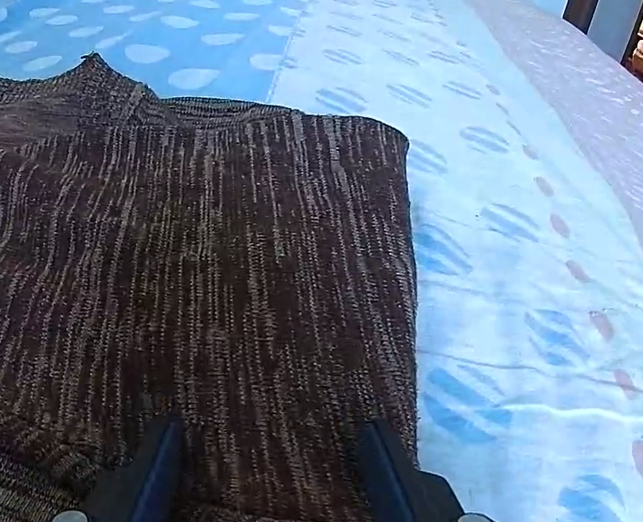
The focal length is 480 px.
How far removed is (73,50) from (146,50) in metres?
0.068

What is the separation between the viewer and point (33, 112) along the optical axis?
8.50 inches

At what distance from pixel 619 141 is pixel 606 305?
250 mm

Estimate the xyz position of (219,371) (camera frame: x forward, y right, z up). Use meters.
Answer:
(0.121, -0.026, -0.029)

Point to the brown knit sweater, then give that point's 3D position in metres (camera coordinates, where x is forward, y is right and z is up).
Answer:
(77, 271), at (0.136, -0.075, -0.002)

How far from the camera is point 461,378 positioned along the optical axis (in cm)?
14.7

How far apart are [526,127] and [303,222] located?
0.727 ft

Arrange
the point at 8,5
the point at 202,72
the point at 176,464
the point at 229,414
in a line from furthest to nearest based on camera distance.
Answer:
the point at 8,5
the point at 202,72
the point at 229,414
the point at 176,464

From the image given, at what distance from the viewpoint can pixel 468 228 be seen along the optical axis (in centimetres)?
20.8

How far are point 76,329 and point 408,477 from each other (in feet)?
0.316

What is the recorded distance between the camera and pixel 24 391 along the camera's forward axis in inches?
4.09

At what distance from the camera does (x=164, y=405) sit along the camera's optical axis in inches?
4.37

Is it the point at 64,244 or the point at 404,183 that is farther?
the point at 404,183

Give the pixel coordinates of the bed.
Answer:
(577, 240)

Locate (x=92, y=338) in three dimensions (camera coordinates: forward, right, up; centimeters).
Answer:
(12.0, -6.3, -2.1)

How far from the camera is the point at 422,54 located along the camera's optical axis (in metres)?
0.379

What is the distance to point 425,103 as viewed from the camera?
295mm

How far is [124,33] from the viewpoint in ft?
1.103

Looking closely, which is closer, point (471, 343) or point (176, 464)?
point (176, 464)
